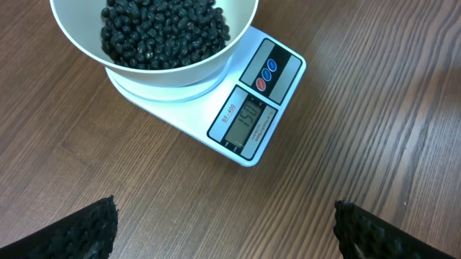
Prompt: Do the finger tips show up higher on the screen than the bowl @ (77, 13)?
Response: no

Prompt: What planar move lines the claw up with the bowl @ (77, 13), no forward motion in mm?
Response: left: 131mm / up: 75mm

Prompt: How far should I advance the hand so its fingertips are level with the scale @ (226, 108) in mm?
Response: 167mm

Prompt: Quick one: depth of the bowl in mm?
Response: 197mm

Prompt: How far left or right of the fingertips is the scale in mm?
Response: left: 5mm

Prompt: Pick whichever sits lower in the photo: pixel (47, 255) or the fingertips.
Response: pixel (47, 255)

